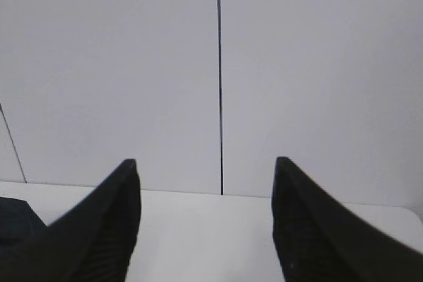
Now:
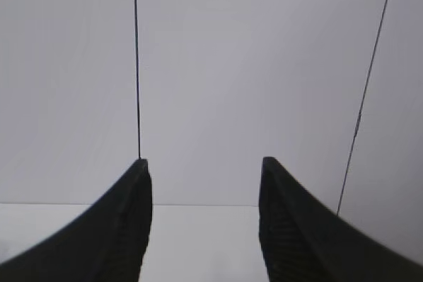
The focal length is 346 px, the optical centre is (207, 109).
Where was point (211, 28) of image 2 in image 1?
[299, 5]
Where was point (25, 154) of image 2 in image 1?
[105, 144]
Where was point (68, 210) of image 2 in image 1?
[148, 199]
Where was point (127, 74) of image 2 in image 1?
[204, 61]
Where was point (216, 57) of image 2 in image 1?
[304, 39]
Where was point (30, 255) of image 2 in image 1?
on the gripper
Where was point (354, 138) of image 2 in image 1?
out of view
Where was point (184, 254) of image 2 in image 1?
[269, 256]
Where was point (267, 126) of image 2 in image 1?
[364, 116]
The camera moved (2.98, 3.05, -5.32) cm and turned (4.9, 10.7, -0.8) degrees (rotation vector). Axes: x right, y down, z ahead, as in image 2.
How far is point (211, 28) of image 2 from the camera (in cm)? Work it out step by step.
In image 1: (299, 5)
Lens distortion: small
With the camera's turn undone = (299, 5) rotated by (-4.9, -10.7, 0.8) degrees = (232, 40)
Parallax in x = 232 − 211 = 21 px
Pixels from centre = 232 − 207 = 25 px
Depth = (focal length × move right − pixels from centre × move ahead) ÷ parallax = (346 × 2.98 − 25 × (-5.32)) ÷ 21 = (1031.08 − (-133)) ÷ 21 = 1164.08 ÷ 21 = 55.4 cm
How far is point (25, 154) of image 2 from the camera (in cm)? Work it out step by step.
In image 1: (105, 144)
Lens distortion: small
With the camera's turn undone = (105, 144) rotated by (-4.9, -10.7, 0.8) degrees = (27, 176)
Parallax in y = 176 − 154 = 22 px
Pixels from centre = 176 − 109 = 67 px
Depth = (focal length × move down − pixels from centre × move ahead) ÷ parallax = (346 × 3.05 − 67 × (-5.32)) ÷ 22 = (1055.3 − (-356.44)) ÷ 22 = 1411.74 ÷ 22 = 64.2 cm
